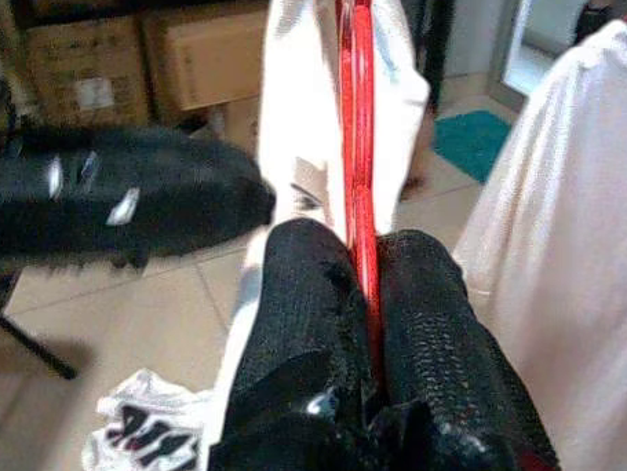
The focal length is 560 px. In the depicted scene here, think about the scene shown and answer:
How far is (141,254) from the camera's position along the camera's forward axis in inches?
5.68

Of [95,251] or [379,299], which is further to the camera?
[95,251]

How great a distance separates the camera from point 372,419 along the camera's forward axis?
0.206 feet

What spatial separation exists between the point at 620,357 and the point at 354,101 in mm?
644

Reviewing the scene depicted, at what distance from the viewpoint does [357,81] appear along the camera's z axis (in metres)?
0.101

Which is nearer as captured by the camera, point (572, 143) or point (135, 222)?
point (135, 222)

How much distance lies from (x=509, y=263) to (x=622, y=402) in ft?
0.821

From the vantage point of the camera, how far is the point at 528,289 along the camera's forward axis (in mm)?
572

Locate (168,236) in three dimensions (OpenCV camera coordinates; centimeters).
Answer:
(-3.8, 0.0, 14.4)

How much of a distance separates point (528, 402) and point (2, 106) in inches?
5.44

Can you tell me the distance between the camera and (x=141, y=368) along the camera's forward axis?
109.6cm

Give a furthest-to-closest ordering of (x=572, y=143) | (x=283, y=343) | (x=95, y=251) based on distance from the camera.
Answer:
(x=572, y=143)
(x=95, y=251)
(x=283, y=343)

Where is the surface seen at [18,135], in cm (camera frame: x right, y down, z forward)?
(-7.7, -2.6, 14.3)

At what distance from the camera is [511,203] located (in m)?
0.525

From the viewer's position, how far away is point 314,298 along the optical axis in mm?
71

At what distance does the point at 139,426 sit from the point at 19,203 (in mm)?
939

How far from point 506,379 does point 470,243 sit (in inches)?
20.90

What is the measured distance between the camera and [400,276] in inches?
3.16

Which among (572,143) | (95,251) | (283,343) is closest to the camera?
(283,343)

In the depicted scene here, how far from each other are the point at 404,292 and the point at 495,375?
1.7cm

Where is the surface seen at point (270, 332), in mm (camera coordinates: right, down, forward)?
(-5, 11, 67)

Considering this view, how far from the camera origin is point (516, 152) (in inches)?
19.93

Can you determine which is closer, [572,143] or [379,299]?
[379,299]
